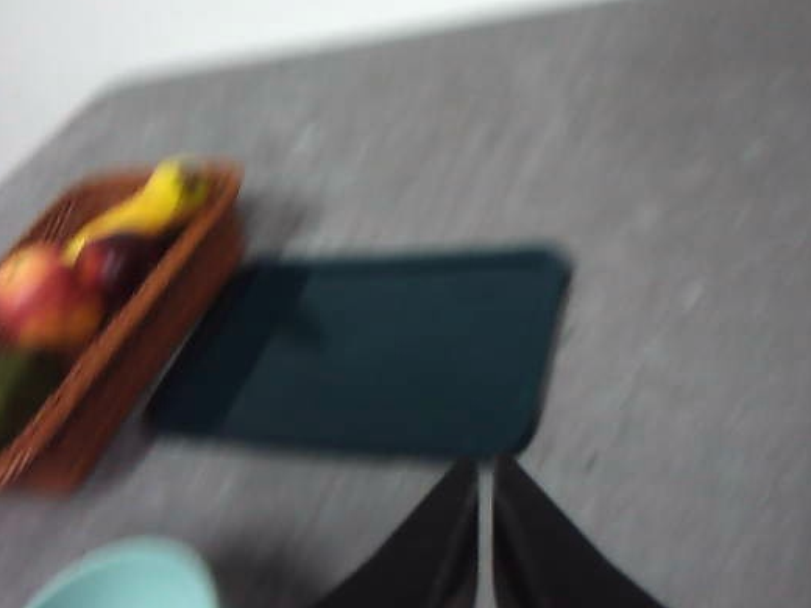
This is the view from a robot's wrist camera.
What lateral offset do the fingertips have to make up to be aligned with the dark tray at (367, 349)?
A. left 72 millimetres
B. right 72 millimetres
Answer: A.
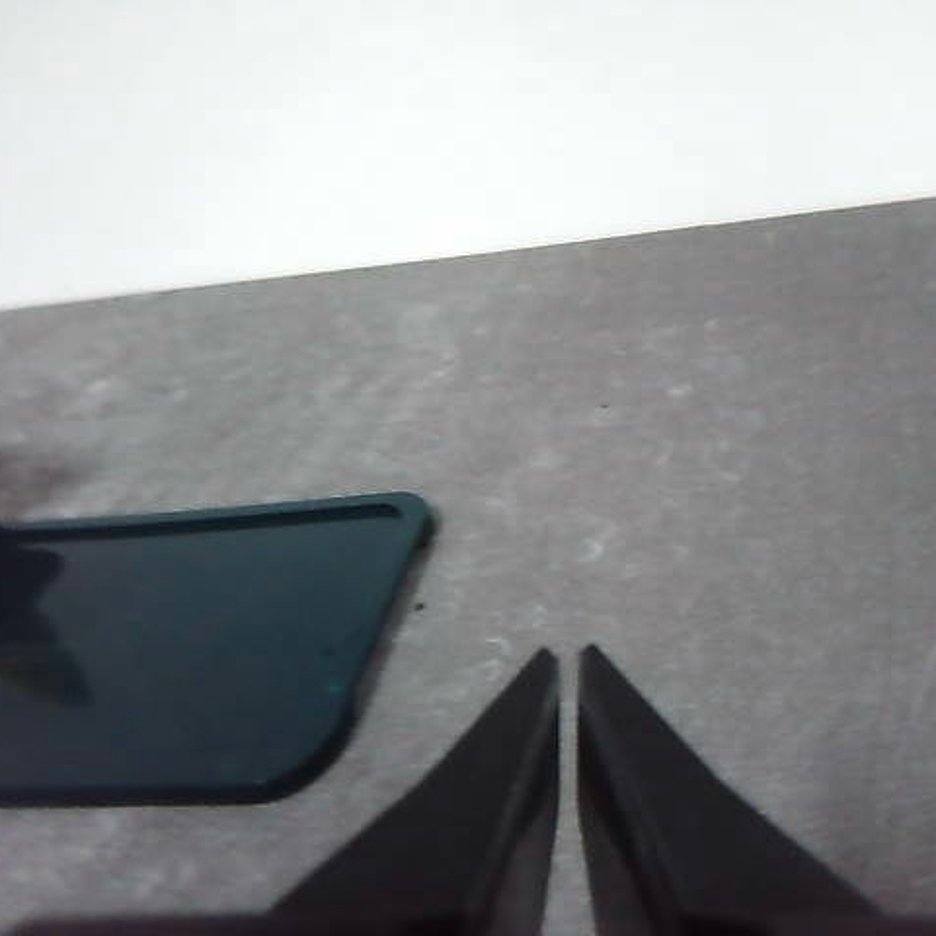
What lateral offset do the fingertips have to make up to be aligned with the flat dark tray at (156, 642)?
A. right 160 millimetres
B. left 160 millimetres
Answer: B.
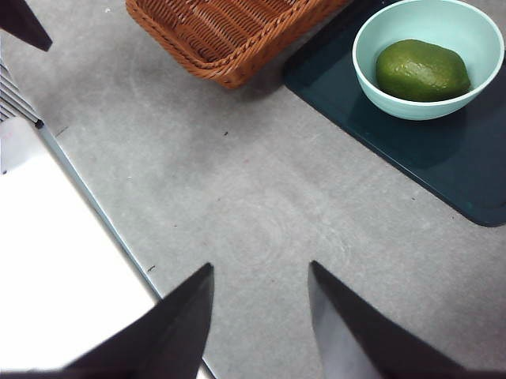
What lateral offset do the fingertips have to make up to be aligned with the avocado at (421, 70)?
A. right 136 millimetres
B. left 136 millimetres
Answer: A.
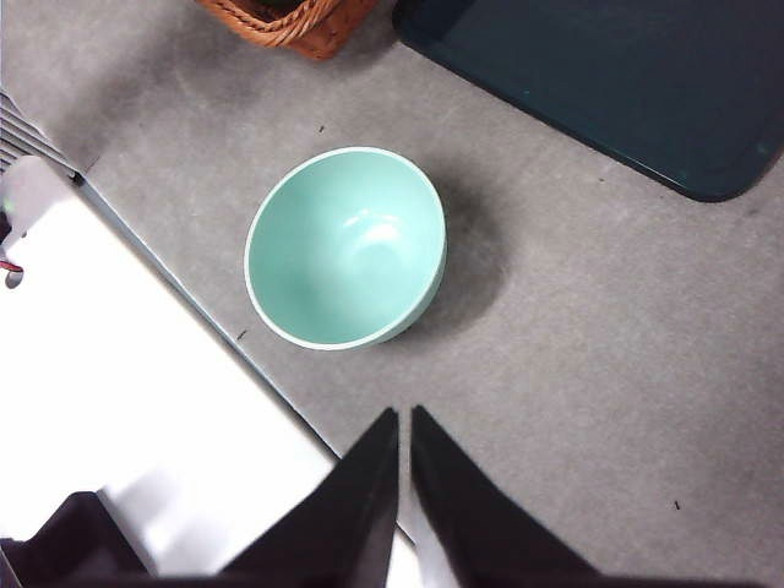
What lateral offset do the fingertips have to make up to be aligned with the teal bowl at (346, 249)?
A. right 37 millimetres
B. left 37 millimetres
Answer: B.
